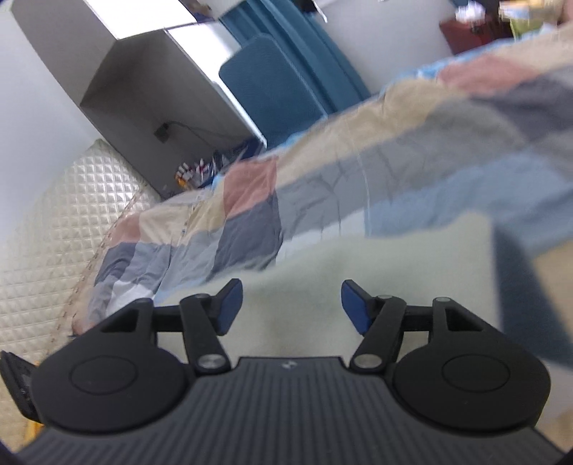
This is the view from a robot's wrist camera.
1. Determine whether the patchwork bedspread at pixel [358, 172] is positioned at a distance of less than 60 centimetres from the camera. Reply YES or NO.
YES.
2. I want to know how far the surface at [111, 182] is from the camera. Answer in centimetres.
Around 101.9 centimetres.
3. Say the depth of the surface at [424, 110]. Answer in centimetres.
Around 38.5 centimetres.
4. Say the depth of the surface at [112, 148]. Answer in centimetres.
Around 107.7 centimetres.
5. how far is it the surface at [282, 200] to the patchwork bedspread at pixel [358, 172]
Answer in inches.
Around 6.5 inches.
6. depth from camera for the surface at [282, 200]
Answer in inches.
Around 20.5 inches.
